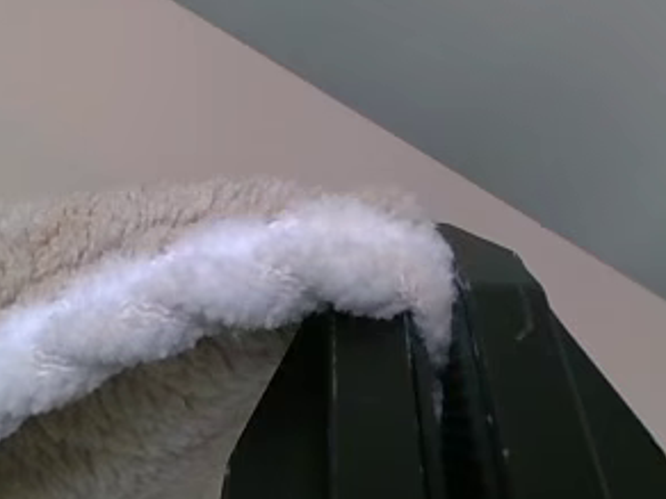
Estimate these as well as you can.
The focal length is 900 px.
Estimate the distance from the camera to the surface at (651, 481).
The camera sees the surface at (651, 481) at a depth of 68 mm.
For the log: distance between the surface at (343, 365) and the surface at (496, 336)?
The vector from the surface at (343, 365) to the surface at (496, 336) has a length of 13 mm.
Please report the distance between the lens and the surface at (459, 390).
The camera depth at the surface at (459, 390) is 73 mm.
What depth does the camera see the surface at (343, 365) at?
The surface at (343, 365) sits 70 mm from the camera.
